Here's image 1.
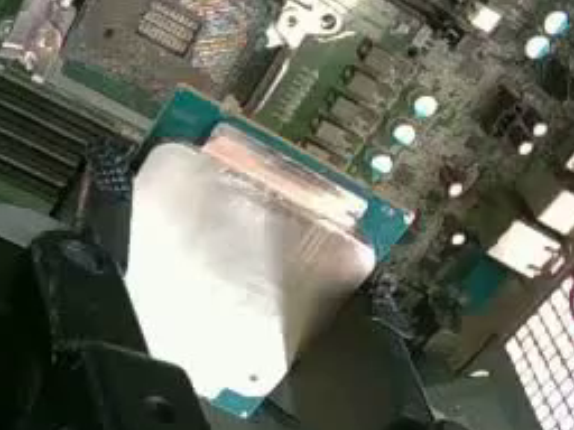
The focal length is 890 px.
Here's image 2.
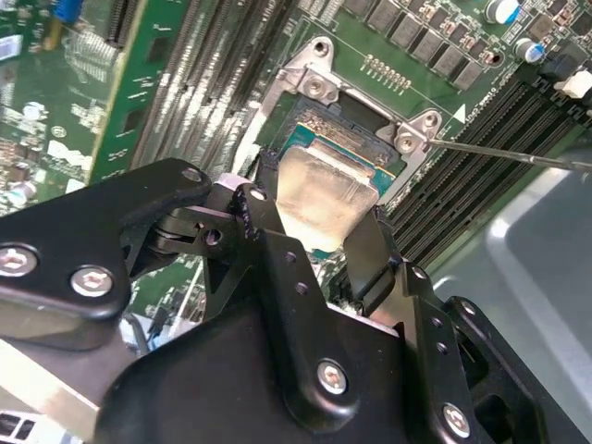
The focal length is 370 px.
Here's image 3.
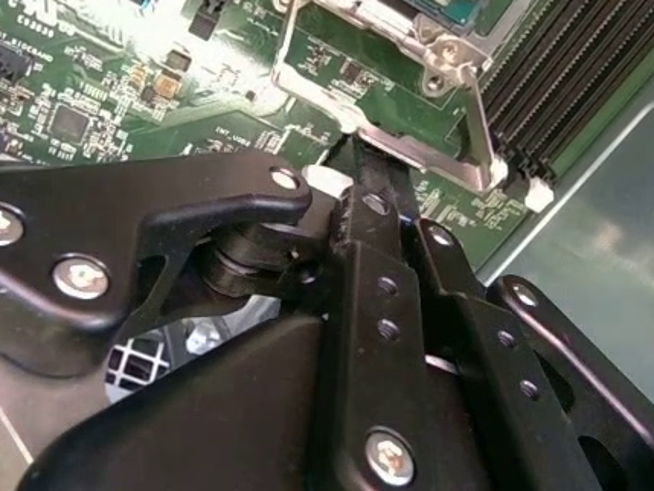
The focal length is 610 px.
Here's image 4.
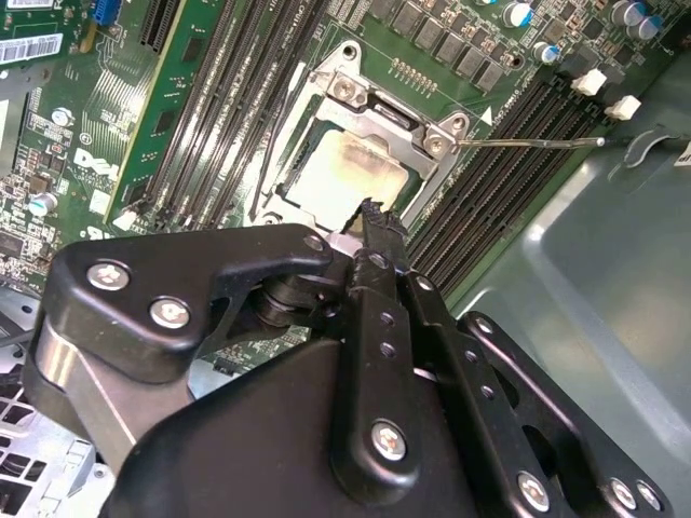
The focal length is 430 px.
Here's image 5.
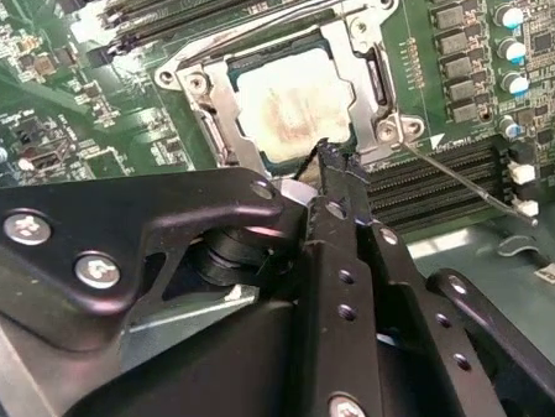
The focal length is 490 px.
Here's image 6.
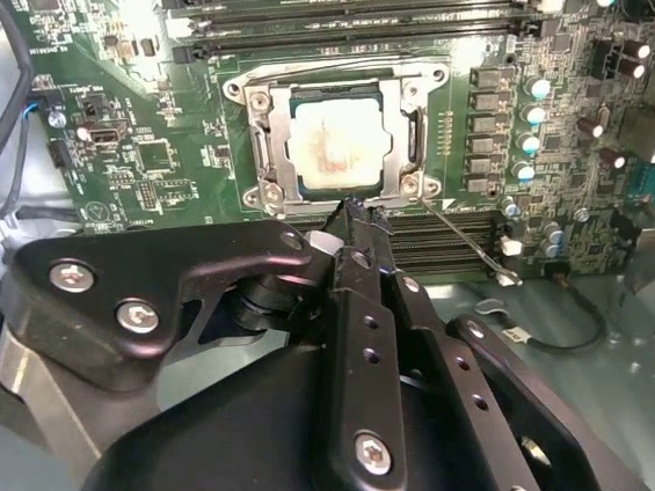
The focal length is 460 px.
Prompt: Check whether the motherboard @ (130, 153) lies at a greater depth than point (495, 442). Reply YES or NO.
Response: YES

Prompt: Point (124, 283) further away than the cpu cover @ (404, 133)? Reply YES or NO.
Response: NO

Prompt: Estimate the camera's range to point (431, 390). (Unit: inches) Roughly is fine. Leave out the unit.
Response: 3

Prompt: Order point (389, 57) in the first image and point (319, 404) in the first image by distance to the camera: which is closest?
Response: point (319, 404) in the first image

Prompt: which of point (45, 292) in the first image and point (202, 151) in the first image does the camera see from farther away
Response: point (202, 151) in the first image

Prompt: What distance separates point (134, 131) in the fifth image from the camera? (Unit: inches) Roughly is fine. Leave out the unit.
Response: 9

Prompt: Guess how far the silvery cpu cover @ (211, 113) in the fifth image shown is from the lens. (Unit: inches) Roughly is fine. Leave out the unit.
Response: 8

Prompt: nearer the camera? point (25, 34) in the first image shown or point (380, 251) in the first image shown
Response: point (380, 251) in the first image shown

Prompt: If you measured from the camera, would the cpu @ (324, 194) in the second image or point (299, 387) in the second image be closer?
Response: point (299, 387) in the second image

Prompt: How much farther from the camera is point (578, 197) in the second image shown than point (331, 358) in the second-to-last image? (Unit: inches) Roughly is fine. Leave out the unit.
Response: 3

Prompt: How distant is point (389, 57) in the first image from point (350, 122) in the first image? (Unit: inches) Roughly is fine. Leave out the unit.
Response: 1

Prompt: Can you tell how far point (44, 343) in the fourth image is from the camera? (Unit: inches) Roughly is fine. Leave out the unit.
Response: 3

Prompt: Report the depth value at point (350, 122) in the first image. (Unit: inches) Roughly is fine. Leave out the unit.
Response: 13

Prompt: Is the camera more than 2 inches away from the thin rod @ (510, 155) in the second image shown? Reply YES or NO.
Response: YES

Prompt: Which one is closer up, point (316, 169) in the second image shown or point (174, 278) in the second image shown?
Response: point (316, 169) in the second image shown

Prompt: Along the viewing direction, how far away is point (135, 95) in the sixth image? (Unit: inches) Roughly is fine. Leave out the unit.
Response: 8

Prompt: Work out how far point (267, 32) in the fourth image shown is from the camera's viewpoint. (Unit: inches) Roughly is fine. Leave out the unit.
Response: 6

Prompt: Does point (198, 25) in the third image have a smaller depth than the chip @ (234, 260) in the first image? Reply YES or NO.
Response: NO

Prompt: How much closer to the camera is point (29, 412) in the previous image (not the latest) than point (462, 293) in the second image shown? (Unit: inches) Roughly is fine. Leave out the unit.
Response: 5

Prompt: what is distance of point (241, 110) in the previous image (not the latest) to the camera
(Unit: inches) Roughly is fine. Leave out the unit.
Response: 8

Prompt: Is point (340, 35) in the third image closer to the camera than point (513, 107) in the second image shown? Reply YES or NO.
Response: NO

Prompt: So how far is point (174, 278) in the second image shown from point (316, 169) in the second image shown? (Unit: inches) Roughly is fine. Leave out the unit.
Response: 5

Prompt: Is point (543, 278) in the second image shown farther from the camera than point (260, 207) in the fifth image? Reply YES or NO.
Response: YES

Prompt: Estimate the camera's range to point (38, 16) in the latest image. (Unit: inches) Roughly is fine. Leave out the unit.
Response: 8

